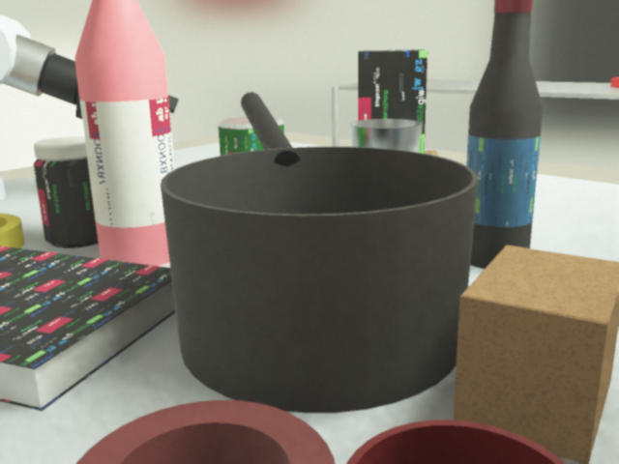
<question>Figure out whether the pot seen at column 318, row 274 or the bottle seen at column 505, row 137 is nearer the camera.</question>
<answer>Measured from the camera, the closer of the bottle seen at column 505, row 137 and the pot seen at column 318, row 274 is the pot.</answer>
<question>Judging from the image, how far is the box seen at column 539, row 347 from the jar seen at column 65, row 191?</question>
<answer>The distance of the box seen at column 539, row 347 from the jar seen at column 65, row 191 is about 473 millimeters.</answer>
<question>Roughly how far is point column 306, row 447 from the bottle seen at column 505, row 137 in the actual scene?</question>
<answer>The estimated distance from the bottle seen at column 505, row 137 to point column 306, row 447 is 331 millimeters.</answer>
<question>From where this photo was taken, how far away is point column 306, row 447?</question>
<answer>Along the camera's viewing axis, point column 306, row 447 is 280 millimeters out.</answer>
